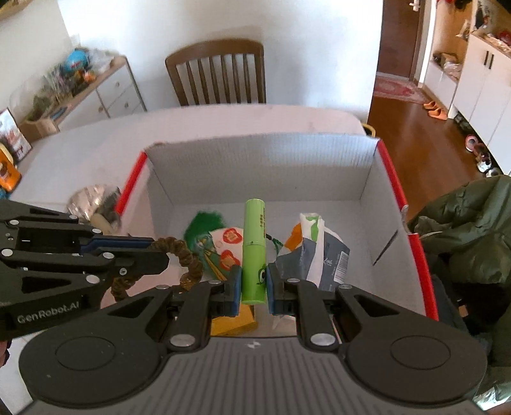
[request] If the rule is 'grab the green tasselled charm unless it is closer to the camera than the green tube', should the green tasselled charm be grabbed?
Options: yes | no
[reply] yes
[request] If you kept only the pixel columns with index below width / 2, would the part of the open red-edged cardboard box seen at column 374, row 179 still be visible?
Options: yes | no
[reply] no
